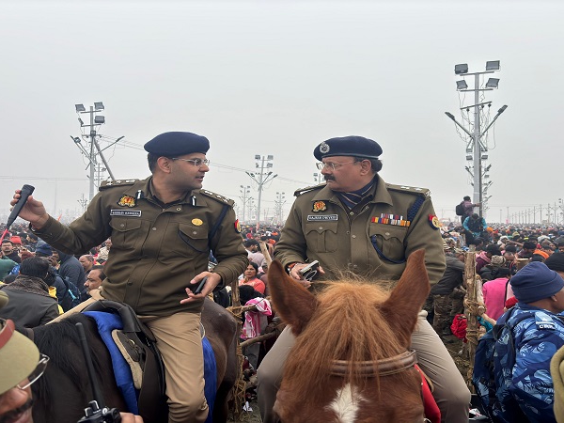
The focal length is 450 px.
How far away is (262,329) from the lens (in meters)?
6.34

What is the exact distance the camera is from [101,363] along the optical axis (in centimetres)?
290

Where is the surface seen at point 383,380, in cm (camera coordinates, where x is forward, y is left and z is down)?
(199, -45, 75)

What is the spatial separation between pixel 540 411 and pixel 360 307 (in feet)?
6.73

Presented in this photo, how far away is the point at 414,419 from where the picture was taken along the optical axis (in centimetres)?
196

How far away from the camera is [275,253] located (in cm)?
403

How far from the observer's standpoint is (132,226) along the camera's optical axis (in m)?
3.88

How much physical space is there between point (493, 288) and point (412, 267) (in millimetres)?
6253

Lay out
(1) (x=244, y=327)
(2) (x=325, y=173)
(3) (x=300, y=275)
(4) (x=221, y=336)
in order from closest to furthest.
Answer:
1. (3) (x=300, y=275)
2. (2) (x=325, y=173)
3. (4) (x=221, y=336)
4. (1) (x=244, y=327)

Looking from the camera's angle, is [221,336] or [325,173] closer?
[325,173]

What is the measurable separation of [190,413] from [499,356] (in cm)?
270

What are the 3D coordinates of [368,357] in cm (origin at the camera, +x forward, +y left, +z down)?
(202, -39, 66)

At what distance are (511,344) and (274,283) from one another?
2646mm

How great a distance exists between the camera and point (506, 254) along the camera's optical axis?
12177 mm

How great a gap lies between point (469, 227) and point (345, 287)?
1479cm

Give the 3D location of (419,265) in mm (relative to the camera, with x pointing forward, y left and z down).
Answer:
(2275, -696, 274)

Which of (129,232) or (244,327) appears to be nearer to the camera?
(129,232)

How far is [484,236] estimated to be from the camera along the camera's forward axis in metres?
19.8

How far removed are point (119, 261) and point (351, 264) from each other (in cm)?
198

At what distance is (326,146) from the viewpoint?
371cm

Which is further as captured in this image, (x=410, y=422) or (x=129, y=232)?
(x=129, y=232)

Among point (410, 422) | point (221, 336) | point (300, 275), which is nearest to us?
point (410, 422)

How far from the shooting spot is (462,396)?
276cm
